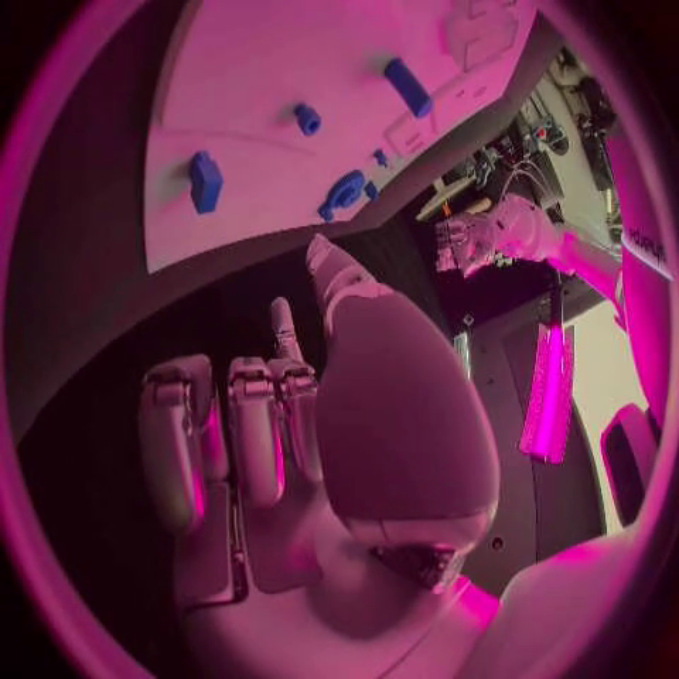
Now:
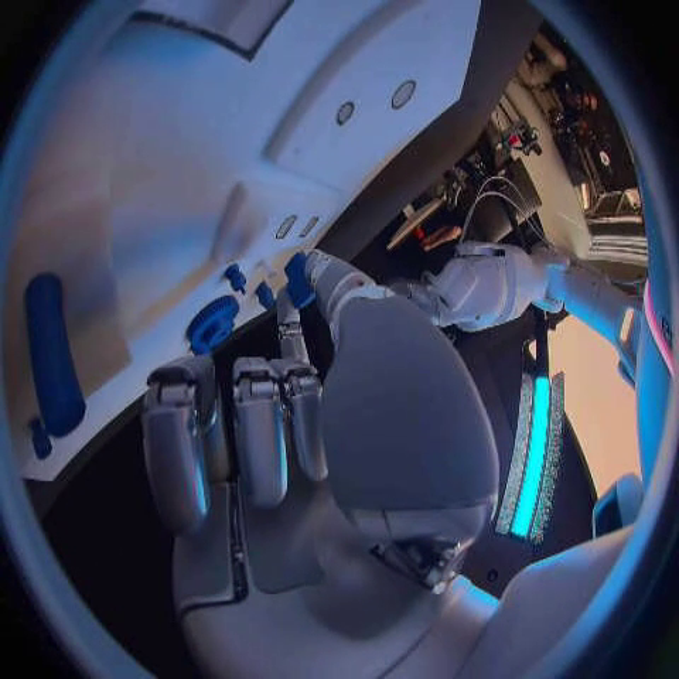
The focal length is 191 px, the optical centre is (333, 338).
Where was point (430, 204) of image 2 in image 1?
[460, 181]
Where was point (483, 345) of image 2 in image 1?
[499, 329]
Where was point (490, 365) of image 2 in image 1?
[504, 348]
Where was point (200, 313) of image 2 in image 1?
[349, 173]
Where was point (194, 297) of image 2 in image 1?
[360, 155]
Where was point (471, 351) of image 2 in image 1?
[488, 333]
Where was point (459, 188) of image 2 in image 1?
[488, 169]
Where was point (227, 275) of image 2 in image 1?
[376, 153]
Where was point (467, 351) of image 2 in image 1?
[483, 332]
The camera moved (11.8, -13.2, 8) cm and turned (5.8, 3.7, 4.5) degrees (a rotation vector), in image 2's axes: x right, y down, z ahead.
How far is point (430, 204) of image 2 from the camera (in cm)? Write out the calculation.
Match in image 1: (460, 181)
Lens distortion: too large to triangulate
Depth by eye: about 114.9 cm
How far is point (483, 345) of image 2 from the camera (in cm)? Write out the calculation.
Match in image 1: (499, 329)
Lens distortion: too large to triangulate
Depth by eye: about 198.5 cm
